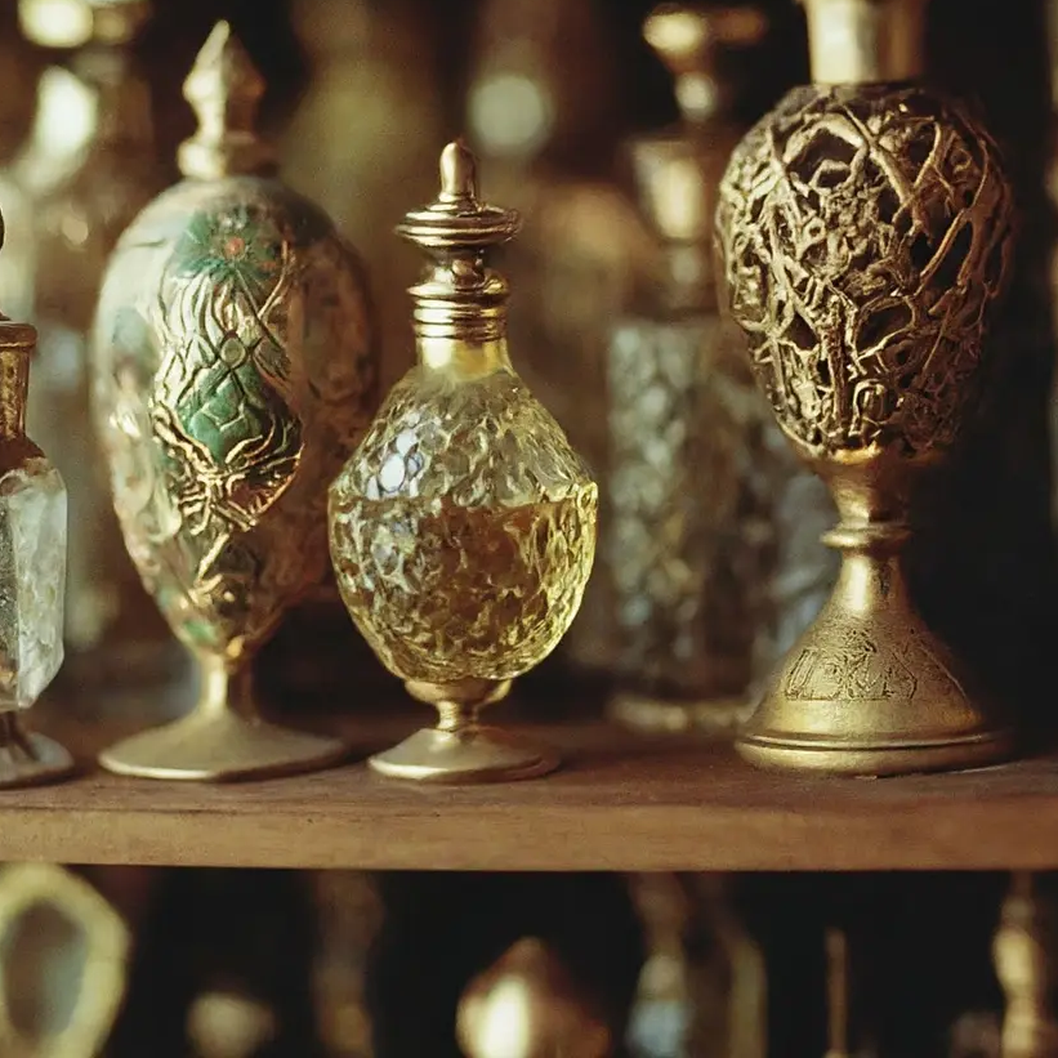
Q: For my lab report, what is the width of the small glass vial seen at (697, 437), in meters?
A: Roughly 0.029 meters.
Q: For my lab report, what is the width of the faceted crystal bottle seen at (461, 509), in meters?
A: Roughly 0.042 meters.
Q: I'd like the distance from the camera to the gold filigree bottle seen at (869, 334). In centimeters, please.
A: I'd estimate 53.4 centimeters.
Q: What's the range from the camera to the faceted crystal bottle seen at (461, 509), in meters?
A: Maybe 0.524 meters.
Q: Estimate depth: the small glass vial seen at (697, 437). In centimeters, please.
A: The camera is 58.4 centimeters from the small glass vial seen at (697, 437).
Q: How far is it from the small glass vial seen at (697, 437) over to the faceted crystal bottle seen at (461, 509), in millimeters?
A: 73 millimeters
